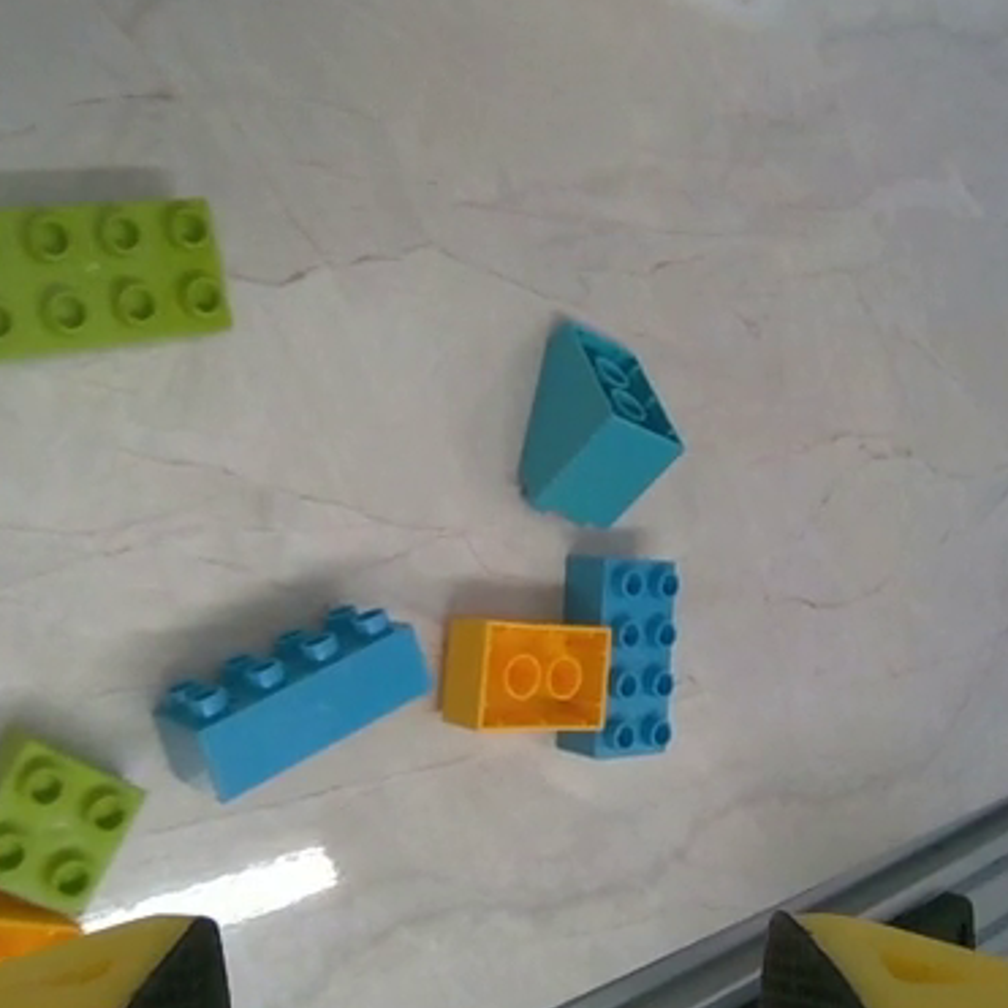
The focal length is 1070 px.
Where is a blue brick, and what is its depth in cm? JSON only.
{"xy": [292, 702], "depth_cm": 25.9}
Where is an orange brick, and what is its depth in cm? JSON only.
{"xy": [528, 677], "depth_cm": 31.7}
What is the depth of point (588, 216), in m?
0.348
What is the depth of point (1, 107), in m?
0.244
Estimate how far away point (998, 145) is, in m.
0.494
